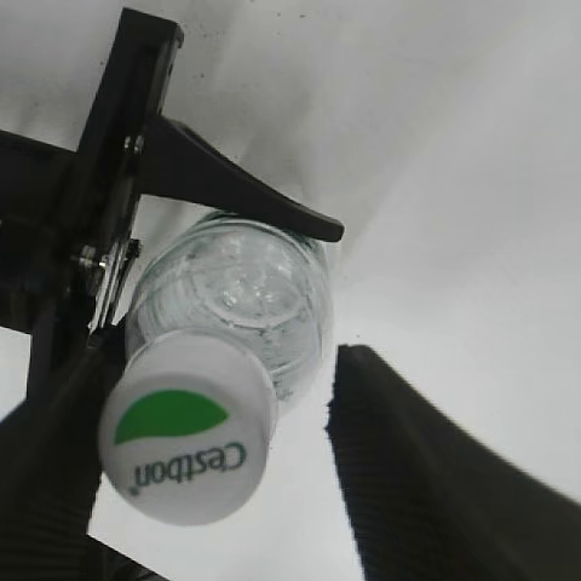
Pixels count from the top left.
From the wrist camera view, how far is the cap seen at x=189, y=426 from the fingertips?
1.6 cm
